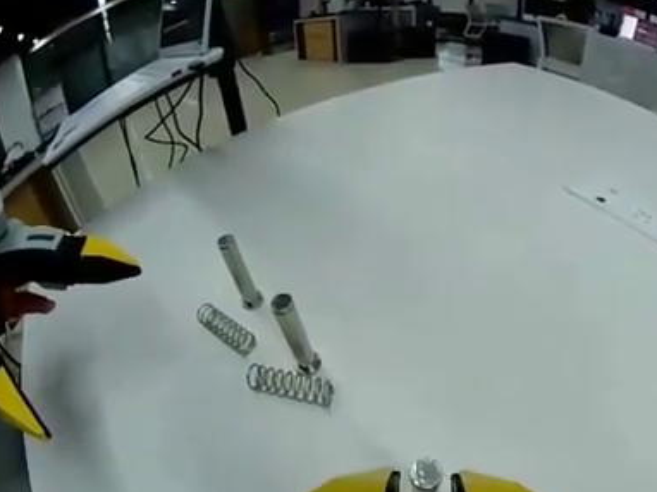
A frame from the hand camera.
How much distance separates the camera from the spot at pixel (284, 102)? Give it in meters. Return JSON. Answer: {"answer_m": 3.446}
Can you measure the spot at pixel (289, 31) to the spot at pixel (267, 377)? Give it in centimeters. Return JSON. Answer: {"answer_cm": 654.4}
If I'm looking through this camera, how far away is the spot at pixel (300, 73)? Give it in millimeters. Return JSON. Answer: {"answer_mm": 4549}
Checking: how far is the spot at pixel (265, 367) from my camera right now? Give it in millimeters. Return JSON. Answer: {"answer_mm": 220}
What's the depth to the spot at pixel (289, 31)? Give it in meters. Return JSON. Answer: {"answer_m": 5.500}
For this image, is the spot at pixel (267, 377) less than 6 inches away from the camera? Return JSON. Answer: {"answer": false}
